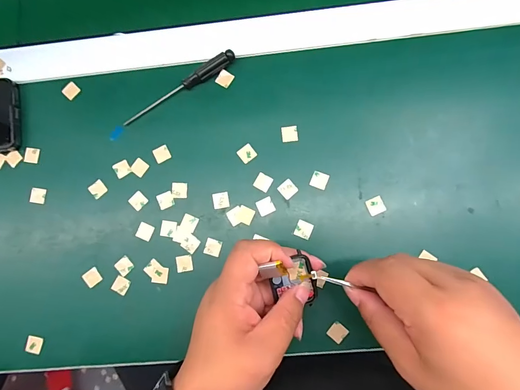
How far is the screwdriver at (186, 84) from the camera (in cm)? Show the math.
Edge pixels: (123, 124), (234, 54)
True size across the view ≈ 13.5 cm
Size in pixels = √((234 − 123)² + (124 − 54)²) = 131 px
Focal length ≈ 320 px
Depth = focal length × true size ÷ size in pixels = 320 × 13.5 ÷ 131 = 33.0 cm
